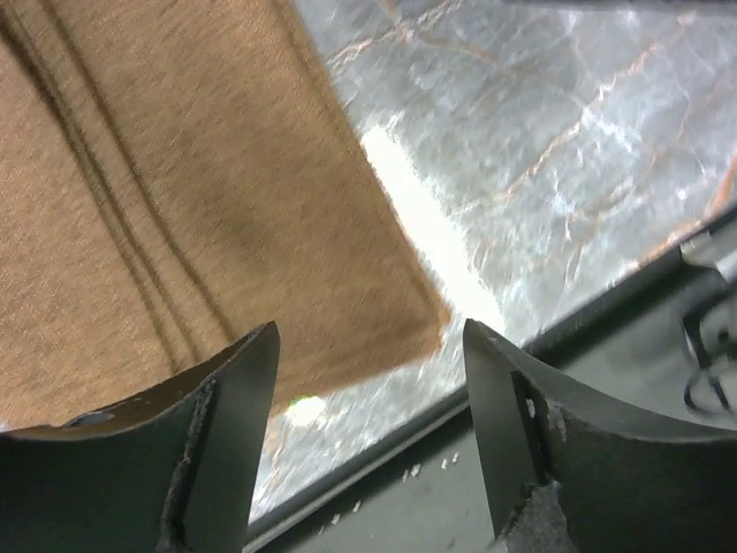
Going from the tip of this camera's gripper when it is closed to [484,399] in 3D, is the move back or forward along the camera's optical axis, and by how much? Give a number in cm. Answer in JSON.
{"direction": "back", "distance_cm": 2.3}

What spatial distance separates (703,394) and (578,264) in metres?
0.102

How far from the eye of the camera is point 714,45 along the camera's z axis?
18.5cm

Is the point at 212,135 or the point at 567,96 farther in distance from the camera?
the point at 567,96

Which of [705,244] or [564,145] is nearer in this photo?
[564,145]

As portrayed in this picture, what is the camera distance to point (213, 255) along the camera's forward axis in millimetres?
167

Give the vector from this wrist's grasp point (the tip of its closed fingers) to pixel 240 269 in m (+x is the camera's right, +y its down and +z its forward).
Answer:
(-0.049, -0.022, 0.020)

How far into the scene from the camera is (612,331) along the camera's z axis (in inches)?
8.32

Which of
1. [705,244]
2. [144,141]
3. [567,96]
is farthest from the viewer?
[705,244]

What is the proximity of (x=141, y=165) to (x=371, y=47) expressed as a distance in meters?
0.093

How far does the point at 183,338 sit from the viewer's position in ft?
0.563

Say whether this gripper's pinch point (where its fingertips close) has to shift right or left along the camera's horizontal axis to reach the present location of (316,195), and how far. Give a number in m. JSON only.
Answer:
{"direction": "left", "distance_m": 0.020}

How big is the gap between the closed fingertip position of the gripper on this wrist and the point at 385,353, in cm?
3.5

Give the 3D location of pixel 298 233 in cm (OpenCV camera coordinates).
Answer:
(-2.8, -1.7, 16.9)

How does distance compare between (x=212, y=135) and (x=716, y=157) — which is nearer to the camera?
(x=212, y=135)

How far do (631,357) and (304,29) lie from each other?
20.3cm

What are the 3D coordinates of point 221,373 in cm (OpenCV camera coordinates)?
(-3.4, 2.1, 10.0)

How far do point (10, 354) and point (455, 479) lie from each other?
0.625ft

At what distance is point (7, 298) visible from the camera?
158mm

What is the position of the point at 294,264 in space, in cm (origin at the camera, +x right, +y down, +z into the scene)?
(-3.1, -0.5, 17.2)

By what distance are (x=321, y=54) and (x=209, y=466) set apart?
0.140 m

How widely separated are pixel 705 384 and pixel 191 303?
244mm

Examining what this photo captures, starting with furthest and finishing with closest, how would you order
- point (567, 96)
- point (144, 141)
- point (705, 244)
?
1. point (705, 244)
2. point (567, 96)
3. point (144, 141)

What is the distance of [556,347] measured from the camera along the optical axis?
21.0cm

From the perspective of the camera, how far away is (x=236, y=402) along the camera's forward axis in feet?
0.342

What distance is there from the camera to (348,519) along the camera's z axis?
0.693 feet

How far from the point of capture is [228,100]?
15.8 centimetres
